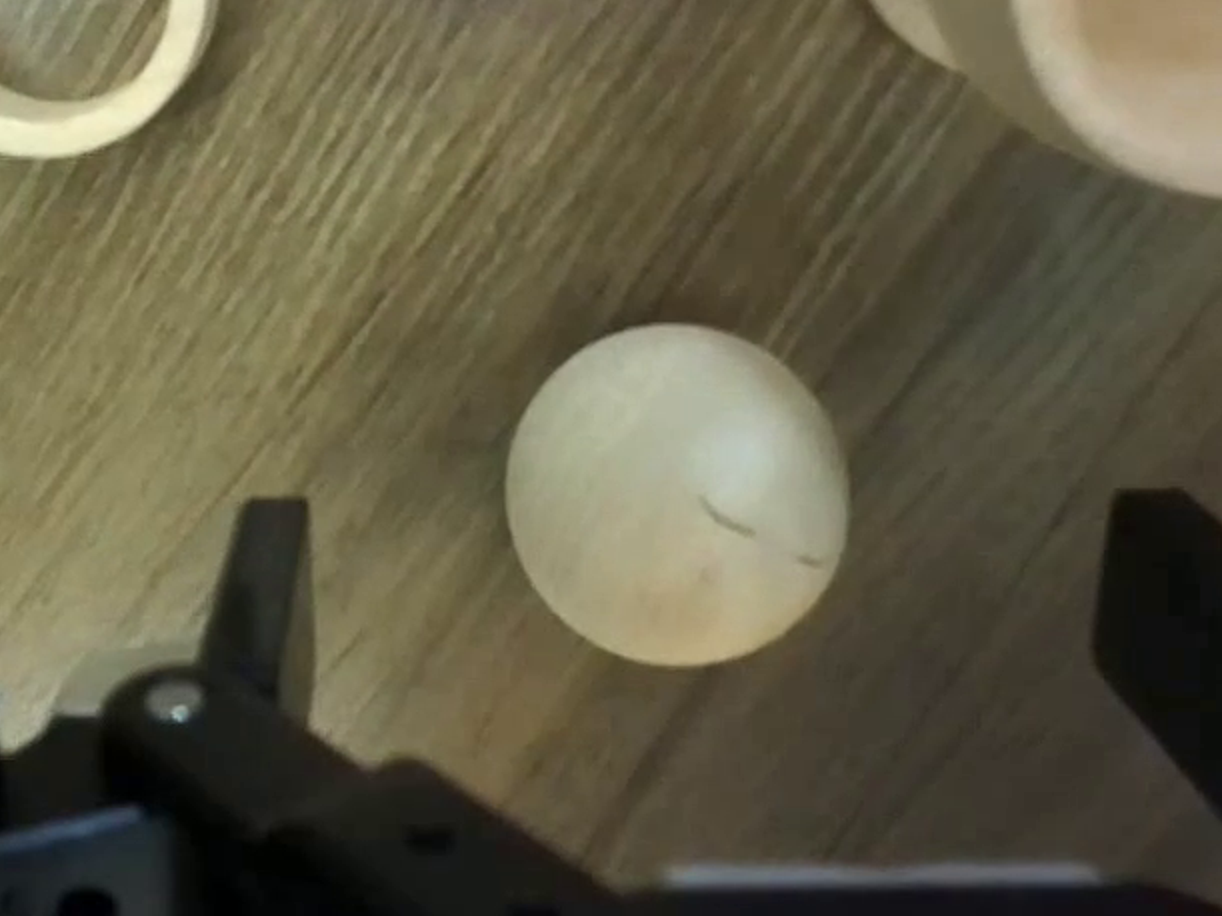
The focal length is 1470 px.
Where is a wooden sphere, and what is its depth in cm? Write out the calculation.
Location: (673, 453)
Edges: (507, 495), (847, 495)
Apparent span = 847 - 507 = 340 px
Physical span: about 4.1 cm
Distance from the camera = focal length * physical span / apparent span = 1470 * 4.1 / 340 = 17.7 cm
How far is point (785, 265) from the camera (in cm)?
19.3
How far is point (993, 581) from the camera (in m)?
0.211
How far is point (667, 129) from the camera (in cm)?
18.7
